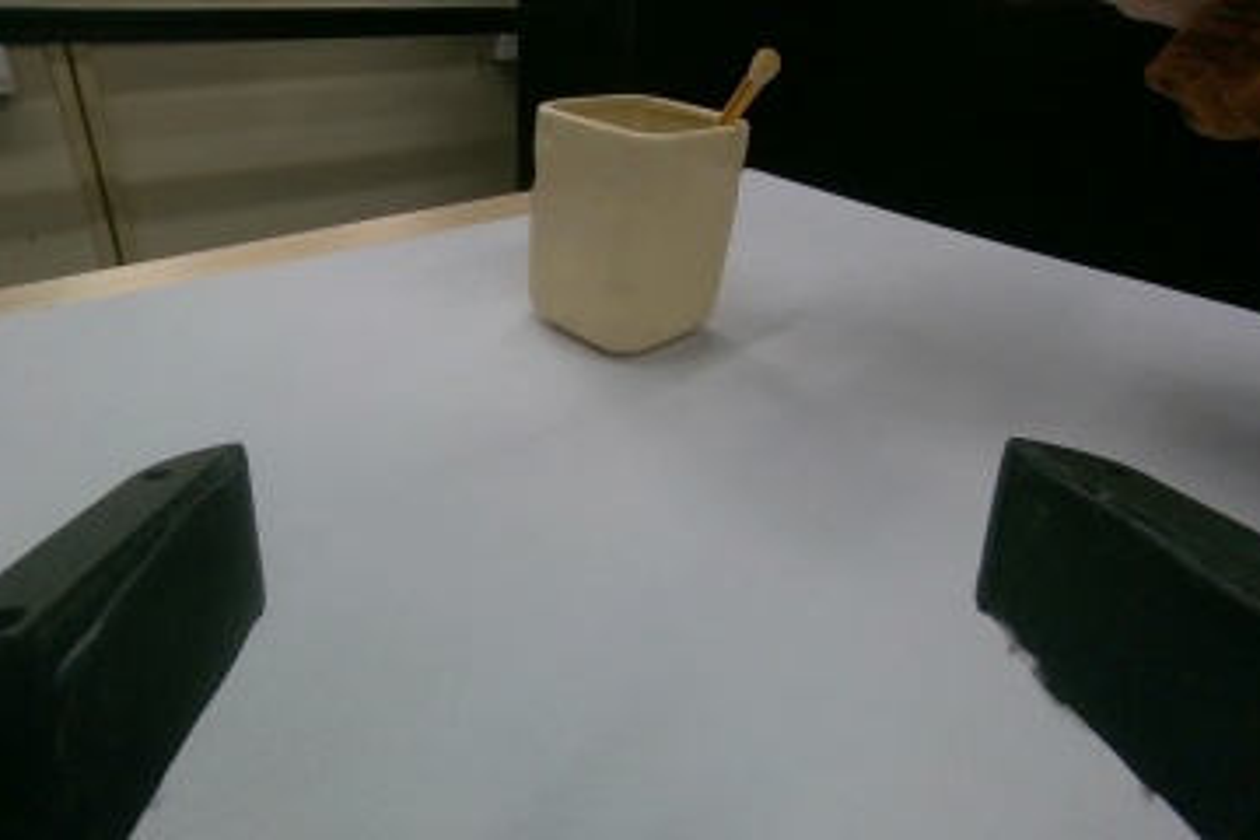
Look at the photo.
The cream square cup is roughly 9.6 centimetres across.
